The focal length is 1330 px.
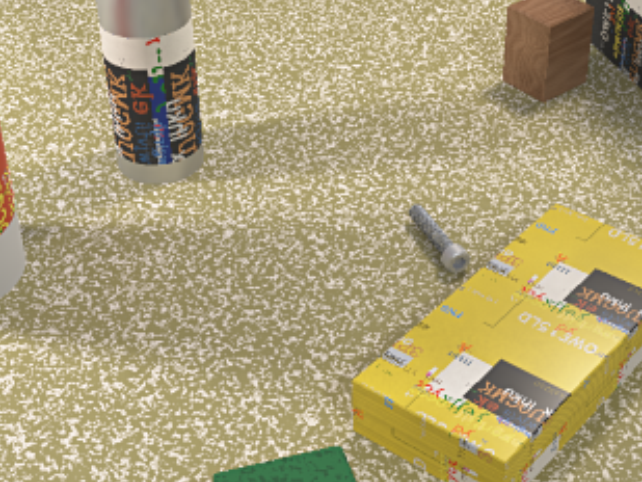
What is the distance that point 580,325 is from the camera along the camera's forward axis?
0.690 m

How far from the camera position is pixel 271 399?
0.702m

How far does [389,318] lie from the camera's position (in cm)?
75.2

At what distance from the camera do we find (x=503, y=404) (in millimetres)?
645
